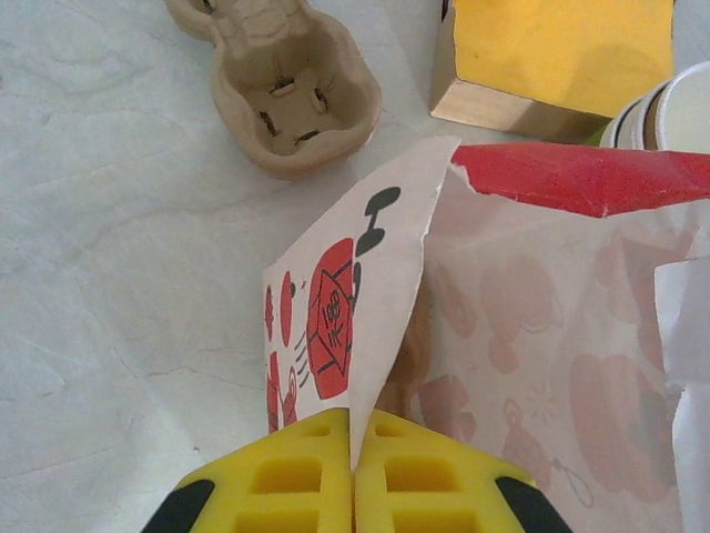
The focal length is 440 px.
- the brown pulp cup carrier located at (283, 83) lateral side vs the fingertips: left
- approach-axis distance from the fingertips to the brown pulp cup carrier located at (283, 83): 29 cm
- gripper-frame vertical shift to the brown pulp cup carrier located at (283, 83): up 5 cm
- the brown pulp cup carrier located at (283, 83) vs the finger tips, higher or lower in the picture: higher
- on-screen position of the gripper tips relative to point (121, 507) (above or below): above
